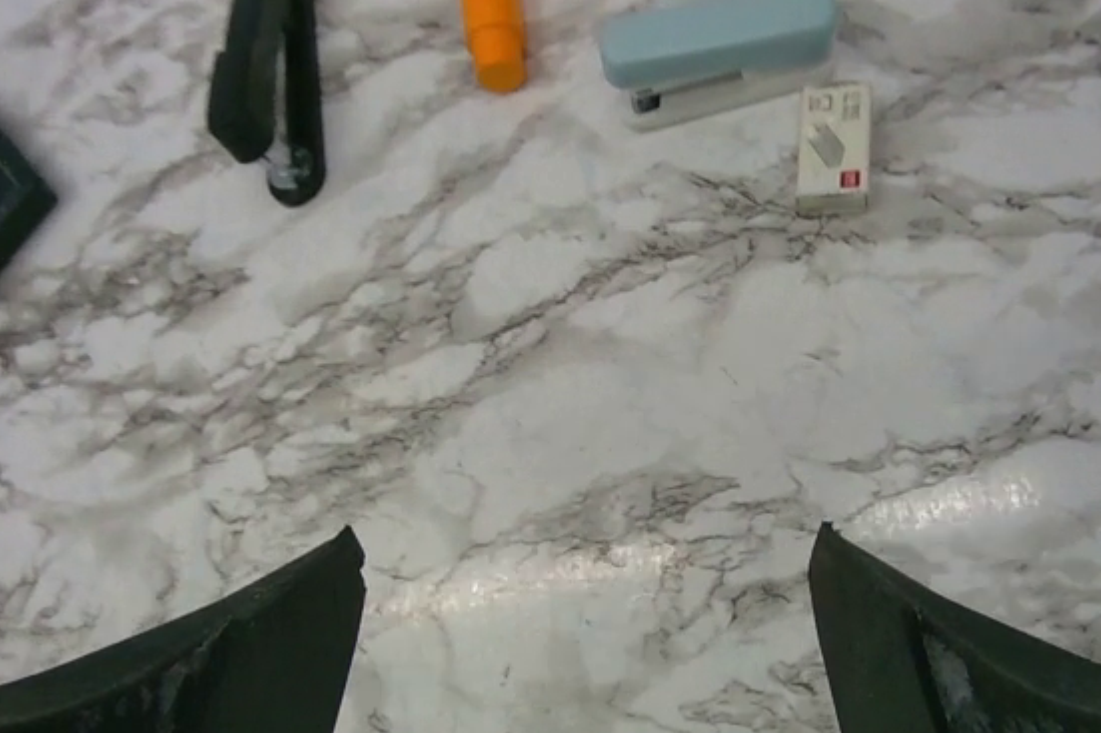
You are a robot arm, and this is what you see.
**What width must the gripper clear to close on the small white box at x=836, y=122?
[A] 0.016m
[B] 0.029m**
[B]

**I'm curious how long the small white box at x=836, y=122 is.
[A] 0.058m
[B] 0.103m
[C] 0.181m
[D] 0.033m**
[A]

